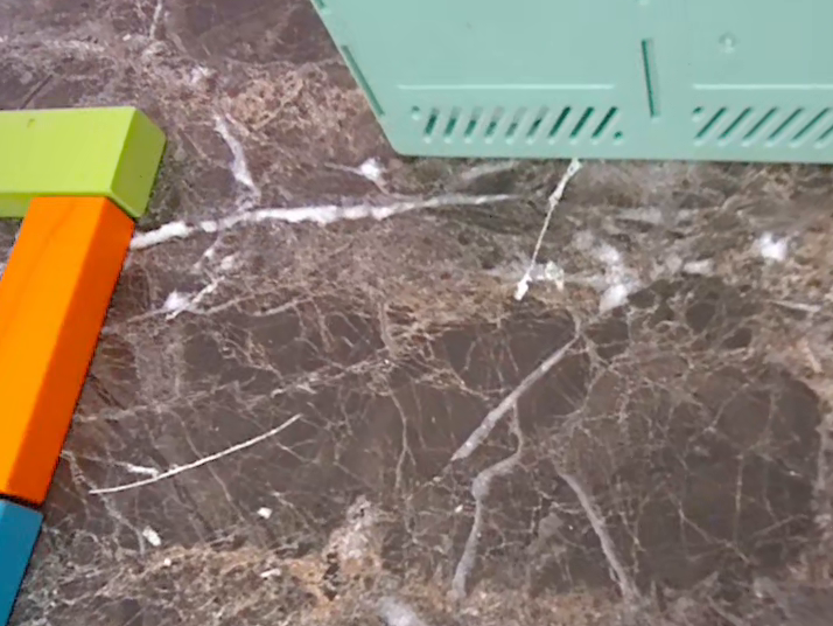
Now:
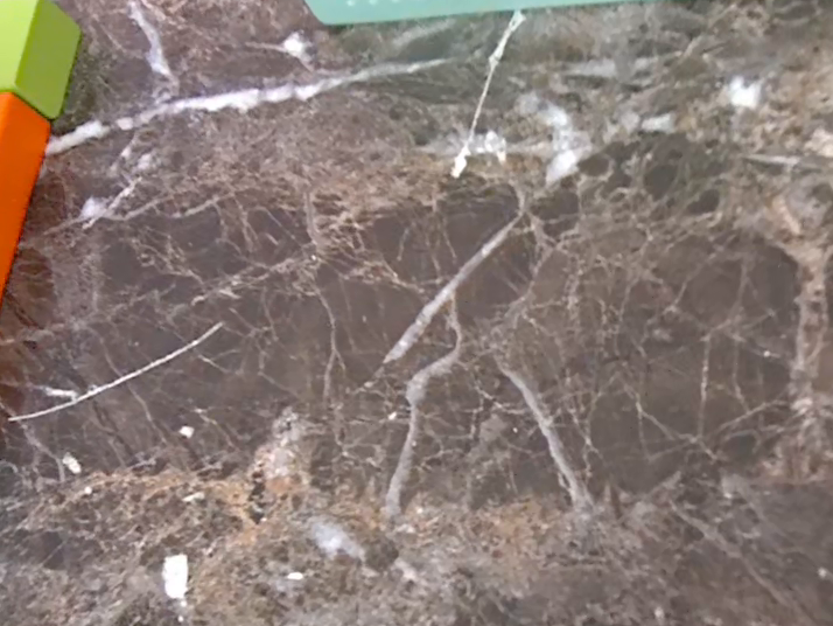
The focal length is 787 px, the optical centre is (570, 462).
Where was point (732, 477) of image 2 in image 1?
[762, 579]
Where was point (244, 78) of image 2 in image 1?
[323, 195]
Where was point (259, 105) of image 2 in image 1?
[337, 220]
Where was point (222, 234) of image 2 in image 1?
[300, 334]
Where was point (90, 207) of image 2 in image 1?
[173, 300]
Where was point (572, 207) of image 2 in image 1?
[622, 334]
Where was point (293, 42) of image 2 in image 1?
[369, 167]
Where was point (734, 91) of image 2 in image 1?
[764, 245]
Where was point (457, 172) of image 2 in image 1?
[520, 295]
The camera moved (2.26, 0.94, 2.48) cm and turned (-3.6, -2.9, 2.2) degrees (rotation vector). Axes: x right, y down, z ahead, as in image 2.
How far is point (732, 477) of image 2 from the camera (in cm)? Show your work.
Match in image 1: (762, 579)
Lens distortion: small
With the camera's turn undone = (762, 579) rotated by (3.6, 2.9, -2.2) degrees = (807, 522)
Disparity in x = 807 - 732 = 75 px
Pixels from centre = 807 - 570 = 237 px
Depth = (focal length * move right - pixels from centre * move ahead) / disparity = (787 * 2.26 - 237 * 2.48) / 75 = (1778.62 - 587.76) / 75 = 1190.86 / 75 = 15.9 cm
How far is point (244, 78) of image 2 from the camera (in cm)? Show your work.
Match in image 1: (323, 195)
Lens distortion: small, but non-square pixels can throw off triangulation
Depth by eye ~ 21.8 cm
